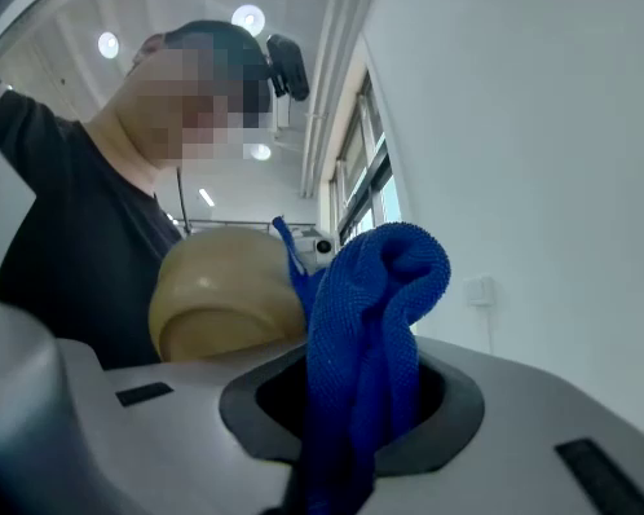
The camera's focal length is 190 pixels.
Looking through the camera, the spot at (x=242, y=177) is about 5.25 m away.
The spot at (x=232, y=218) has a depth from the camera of 5.19 m.
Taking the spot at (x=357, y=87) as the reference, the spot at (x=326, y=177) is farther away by 2.43 m.
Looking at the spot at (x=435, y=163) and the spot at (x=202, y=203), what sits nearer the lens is the spot at (x=435, y=163).
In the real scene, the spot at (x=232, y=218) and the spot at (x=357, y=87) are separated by 4.40 m, point to point.
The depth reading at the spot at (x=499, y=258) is 0.43 m.
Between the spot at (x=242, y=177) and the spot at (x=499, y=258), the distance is 6.03 m.
